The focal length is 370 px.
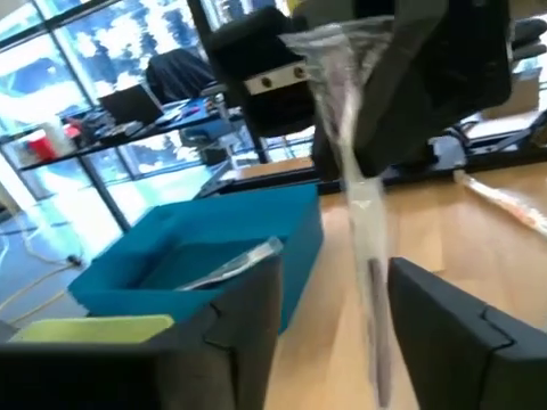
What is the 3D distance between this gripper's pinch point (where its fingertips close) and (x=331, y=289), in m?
0.274

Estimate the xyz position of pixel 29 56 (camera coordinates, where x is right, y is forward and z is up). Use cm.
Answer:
(-218.2, 344.9, 133.1)

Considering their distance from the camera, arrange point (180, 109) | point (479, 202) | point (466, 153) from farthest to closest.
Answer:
point (180, 109), point (466, 153), point (479, 202)

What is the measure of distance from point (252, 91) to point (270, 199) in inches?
11.26

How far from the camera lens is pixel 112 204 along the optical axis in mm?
2913

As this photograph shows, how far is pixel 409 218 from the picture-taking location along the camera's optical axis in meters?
0.431

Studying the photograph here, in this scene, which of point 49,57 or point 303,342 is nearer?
point 303,342

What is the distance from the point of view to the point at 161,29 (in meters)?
3.188

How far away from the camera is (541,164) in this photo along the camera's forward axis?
0.432m

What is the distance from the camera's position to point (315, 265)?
41.5cm

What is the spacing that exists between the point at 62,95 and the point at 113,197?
1.410 m

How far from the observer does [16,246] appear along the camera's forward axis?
11.745ft

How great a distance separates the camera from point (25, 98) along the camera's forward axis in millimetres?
3560

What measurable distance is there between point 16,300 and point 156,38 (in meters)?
2.299

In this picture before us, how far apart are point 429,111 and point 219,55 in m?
0.115

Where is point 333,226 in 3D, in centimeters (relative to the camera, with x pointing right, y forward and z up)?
(7.8, 47.5, -2.7)

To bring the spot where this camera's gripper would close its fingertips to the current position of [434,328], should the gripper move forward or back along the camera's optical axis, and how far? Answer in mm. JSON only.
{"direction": "back", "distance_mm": 35}

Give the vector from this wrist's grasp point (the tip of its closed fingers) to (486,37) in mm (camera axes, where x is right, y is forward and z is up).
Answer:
(54, 11, 77)

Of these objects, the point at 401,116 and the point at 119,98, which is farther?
the point at 119,98

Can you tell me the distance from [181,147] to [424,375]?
393.8 centimetres

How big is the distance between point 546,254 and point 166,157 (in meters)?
3.952

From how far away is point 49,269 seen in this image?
9.448ft

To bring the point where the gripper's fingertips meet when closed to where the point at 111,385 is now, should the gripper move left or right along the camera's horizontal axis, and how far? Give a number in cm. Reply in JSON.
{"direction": "left", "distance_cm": 3.4}

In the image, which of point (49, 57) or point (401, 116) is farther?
point (49, 57)

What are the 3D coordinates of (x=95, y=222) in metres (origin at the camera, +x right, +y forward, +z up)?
(-1.597, 3.422, -0.160)

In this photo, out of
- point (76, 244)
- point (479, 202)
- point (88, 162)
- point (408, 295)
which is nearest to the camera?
point (408, 295)

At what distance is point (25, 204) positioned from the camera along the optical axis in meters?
3.767
